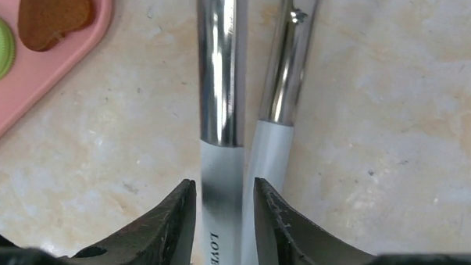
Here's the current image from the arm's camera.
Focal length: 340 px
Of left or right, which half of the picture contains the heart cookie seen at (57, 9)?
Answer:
left
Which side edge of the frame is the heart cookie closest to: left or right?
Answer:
left
